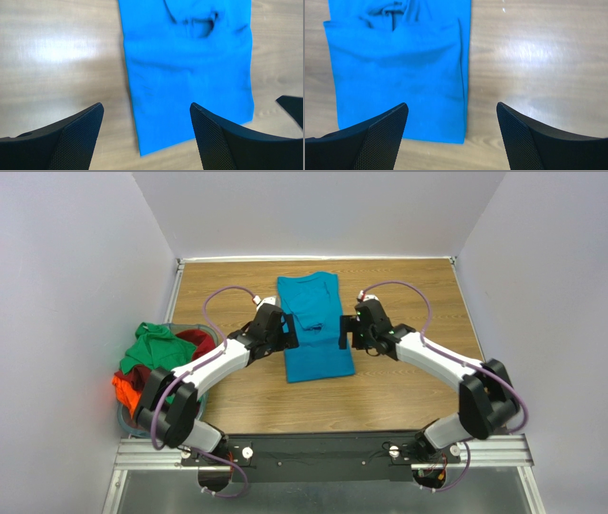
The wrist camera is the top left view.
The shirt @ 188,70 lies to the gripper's right.
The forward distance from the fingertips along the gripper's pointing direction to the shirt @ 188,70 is 9.7cm.
